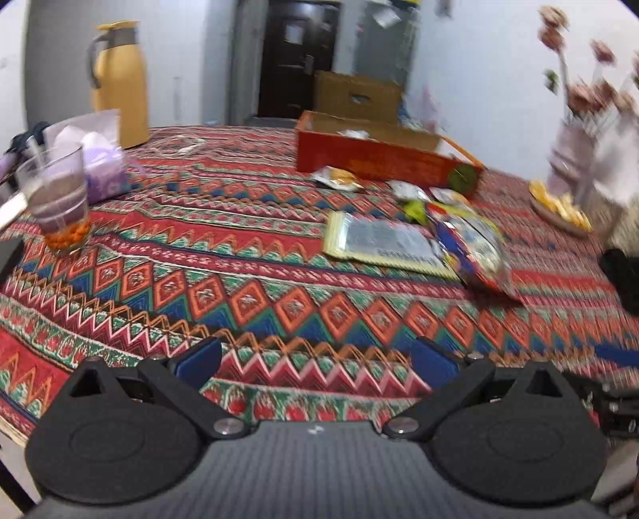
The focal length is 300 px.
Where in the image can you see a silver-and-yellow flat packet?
(383,244)

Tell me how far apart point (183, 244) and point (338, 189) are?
0.782 ft

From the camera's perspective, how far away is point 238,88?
11.417ft

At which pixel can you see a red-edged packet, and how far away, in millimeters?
(471, 248), 270 millimeters

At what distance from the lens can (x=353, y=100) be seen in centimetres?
118.0

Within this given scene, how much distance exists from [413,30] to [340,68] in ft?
6.475

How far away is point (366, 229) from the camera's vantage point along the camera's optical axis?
1.050ft

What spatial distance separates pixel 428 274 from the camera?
0.290 m

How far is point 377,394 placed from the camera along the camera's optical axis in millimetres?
179

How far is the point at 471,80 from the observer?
4.433 feet

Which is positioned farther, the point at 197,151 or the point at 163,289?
the point at 197,151

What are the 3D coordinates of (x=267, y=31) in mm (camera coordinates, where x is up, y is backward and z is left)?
(3655, -3558, 781)

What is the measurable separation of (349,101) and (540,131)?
2.748 feet

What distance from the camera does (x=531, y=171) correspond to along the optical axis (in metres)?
0.915

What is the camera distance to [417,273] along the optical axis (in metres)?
0.289

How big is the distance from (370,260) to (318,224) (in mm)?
85

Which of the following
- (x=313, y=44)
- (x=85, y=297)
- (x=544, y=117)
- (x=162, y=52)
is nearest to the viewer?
(x=85, y=297)

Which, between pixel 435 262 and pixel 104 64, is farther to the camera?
pixel 104 64

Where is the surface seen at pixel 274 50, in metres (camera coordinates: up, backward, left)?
(3.371, -3.768, 0.665)

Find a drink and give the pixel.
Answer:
(60,204)
